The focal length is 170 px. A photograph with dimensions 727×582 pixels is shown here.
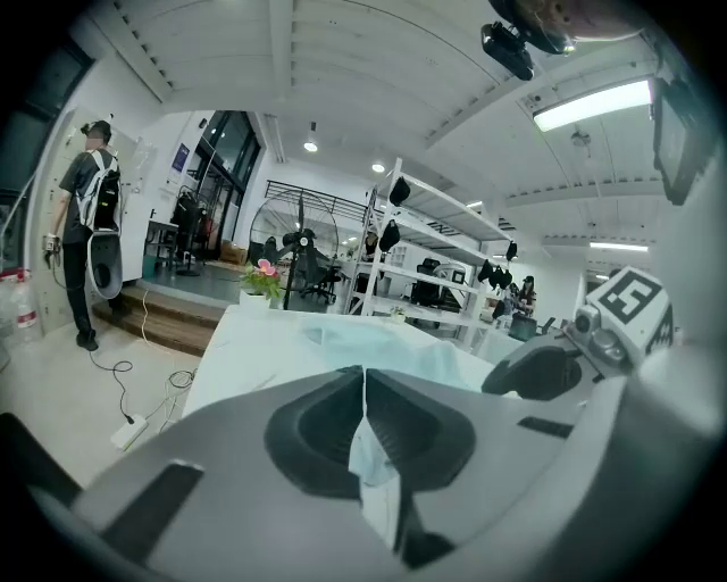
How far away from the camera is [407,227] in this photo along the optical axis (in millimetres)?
1483

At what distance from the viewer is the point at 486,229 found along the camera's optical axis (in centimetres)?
185.5

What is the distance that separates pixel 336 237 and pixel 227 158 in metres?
4.910

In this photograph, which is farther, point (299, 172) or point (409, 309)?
point (299, 172)

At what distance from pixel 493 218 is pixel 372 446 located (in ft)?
11.218

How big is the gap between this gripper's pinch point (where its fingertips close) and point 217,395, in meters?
0.212

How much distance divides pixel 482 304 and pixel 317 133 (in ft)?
21.176

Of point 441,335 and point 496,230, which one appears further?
point 441,335

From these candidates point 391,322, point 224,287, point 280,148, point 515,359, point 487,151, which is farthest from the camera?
point 280,148

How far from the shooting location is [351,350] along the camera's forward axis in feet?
1.283

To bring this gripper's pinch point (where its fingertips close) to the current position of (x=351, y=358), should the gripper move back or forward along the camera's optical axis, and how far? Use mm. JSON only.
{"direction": "forward", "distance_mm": 244}

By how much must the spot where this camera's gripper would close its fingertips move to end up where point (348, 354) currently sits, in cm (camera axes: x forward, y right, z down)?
(26.2, -4.0, 9.9)

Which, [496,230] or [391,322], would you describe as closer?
[391,322]

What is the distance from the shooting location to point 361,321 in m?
0.658

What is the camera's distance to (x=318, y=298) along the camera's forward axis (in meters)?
2.998

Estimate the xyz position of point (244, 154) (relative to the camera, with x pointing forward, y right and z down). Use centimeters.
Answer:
(402.7, -376.3, -425.7)

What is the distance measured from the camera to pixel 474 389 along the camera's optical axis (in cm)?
30.0

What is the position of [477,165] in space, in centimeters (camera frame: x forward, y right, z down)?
(197.0, 173.4, -182.5)

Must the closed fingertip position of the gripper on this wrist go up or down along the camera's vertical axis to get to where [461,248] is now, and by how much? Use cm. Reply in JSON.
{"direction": "up", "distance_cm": 46.2}

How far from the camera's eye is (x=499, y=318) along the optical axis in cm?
195.2

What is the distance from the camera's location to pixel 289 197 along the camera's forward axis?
1117mm

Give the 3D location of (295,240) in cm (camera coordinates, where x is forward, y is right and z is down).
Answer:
(125.8, -51.4, -35.9)

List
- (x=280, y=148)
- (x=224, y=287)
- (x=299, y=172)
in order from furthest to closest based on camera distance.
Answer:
(x=299, y=172) → (x=280, y=148) → (x=224, y=287)

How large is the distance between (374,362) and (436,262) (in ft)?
10.125

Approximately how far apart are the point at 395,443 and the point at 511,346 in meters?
1.806

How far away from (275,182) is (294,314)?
290.55 inches

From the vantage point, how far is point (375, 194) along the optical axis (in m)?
1.839
